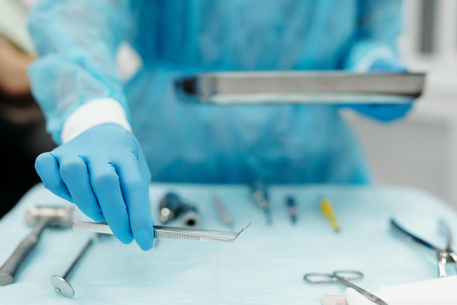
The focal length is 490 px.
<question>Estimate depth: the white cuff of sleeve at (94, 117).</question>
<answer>Approximately 48.3 cm.</answer>
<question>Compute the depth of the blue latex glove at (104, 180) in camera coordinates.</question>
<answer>It's 41.3 cm away.</answer>
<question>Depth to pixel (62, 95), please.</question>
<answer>I'd estimate 51.7 cm.</answer>
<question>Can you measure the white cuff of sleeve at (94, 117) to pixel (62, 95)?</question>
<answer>Close to 6.0 cm.</answer>
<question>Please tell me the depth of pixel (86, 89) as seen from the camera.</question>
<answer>Maybe 50.9 cm.</answer>
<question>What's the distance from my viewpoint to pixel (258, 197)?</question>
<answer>64.1 cm, roughly.</answer>
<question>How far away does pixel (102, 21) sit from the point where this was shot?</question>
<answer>I'd say 60.0 cm.</answer>
